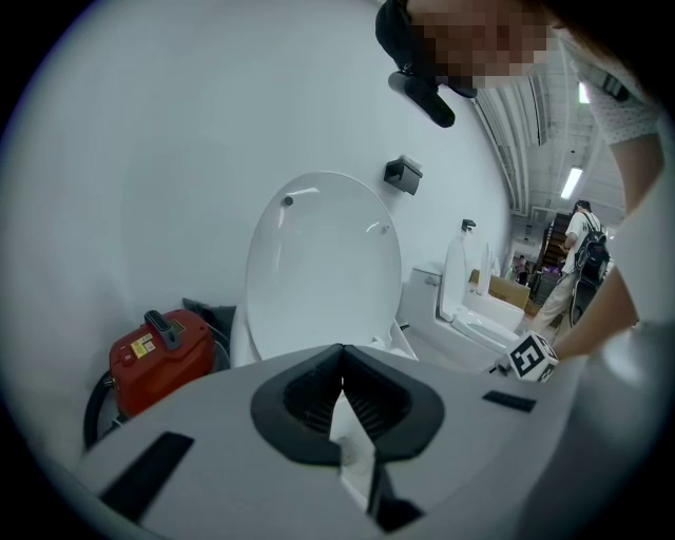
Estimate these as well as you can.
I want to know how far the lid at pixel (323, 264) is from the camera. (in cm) 31.2
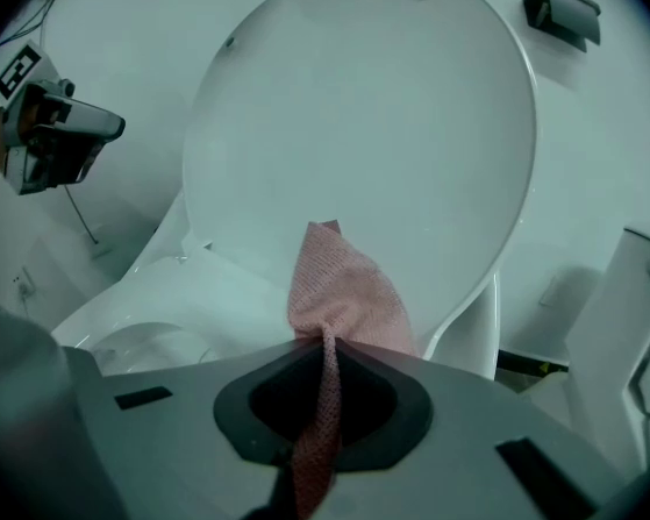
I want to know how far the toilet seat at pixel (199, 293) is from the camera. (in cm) 15.5
